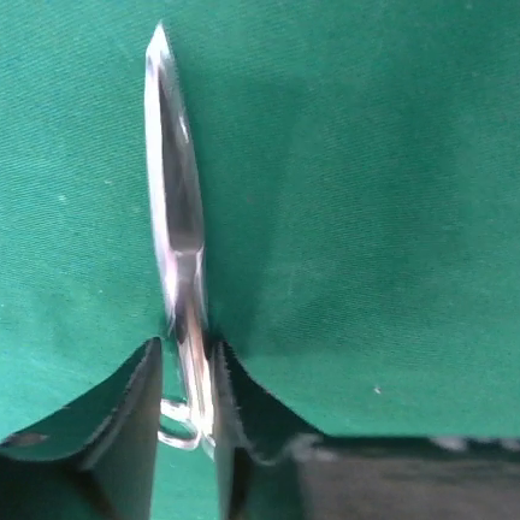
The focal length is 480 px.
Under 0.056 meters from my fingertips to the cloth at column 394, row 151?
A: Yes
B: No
B
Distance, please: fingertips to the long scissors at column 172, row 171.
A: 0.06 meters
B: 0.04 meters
A
